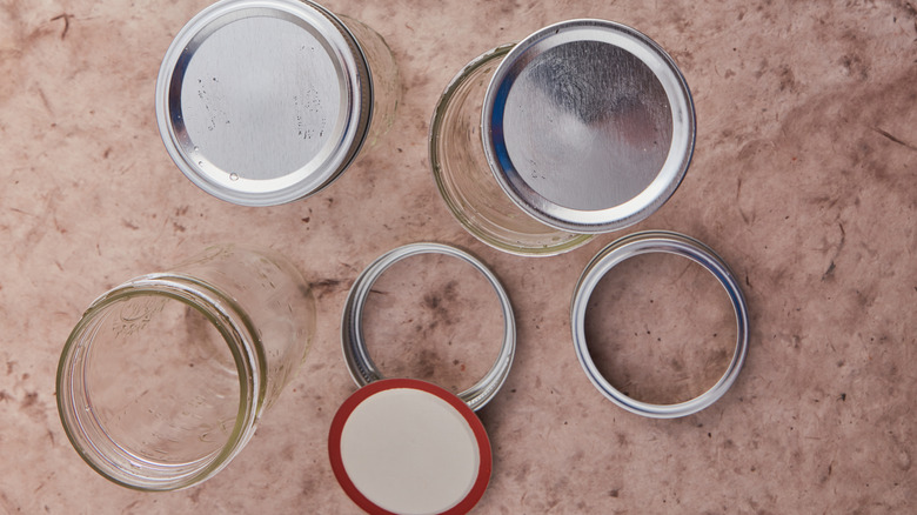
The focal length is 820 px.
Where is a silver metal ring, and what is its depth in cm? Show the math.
Pixel: (653, 247)
Opposite edges: (636, 233), (685, 414)
Apparent span = √((685 - 636)² + (414 - 233)²) = 188 px
Physical span ≈ 8.9 cm
Depth = focal length × physical span / apparent span = 820 × 8.9 / 188 = 38.8 cm
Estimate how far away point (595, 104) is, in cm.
31.8
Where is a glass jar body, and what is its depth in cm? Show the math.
Pixel: (182, 367)
Opposite edges: (79, 452), (295, 271)
Apparent span = √((295 - 79)² + (452 - 271)²) = 282 px
Physical span ≈ 12.5 cm
Depth = focal length × physical span / apparent span = 820 × 12.5 / 282 = 36.3 cm
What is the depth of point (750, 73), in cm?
40.1
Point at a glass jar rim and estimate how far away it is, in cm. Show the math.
Pixel: (94, 428)
Opposite edges: (87, 463), (233, 301)
Apparent span = √((233 - 87)² + (463 - 301)²) = 218 px
Physical span ≈ 9.0 cm
Depth = focal length × physical span / apparent span = 820 × 9.0 / 218 = 33.9 cm
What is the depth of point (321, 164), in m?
0.33
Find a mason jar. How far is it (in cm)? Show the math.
Pixel: (561, 138)
Opposite edges: (439, 187), (685, 86)
Apparent span = √((685 - 439)² + (187 - 86)²) = 266 px
Physical span ≈ 10.4 cm
Depth = focal length × physical span / apparent span = 820 × 10.4 / 266 = 32.1 cm
